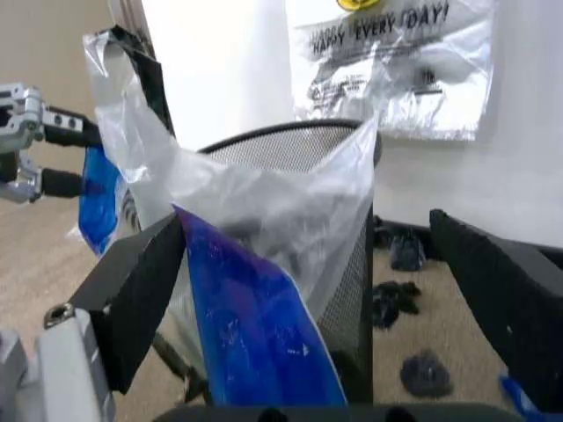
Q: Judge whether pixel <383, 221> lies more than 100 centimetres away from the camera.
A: No.
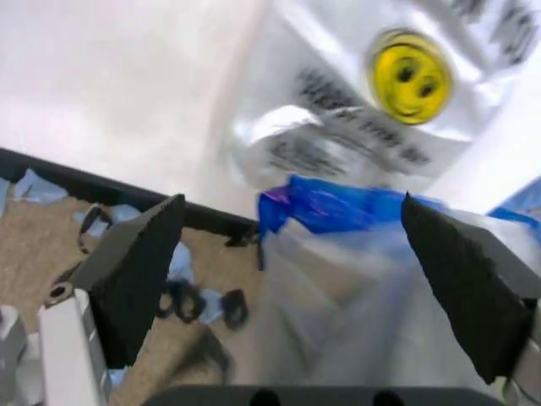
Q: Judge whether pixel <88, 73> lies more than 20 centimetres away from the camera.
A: Yes.
